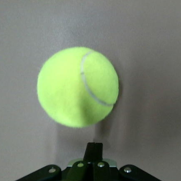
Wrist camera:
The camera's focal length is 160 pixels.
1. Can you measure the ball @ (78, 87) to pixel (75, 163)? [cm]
about 5.7 centimetres
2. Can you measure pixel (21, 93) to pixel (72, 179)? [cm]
about 11.4 centimetres
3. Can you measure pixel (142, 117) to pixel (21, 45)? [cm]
about 15.0 centimetres
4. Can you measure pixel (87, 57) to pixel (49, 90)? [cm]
about 3.9 centimetres
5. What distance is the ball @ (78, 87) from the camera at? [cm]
about 12.1 centimetres
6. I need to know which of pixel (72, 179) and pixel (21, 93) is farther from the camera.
pixel (21, 93)
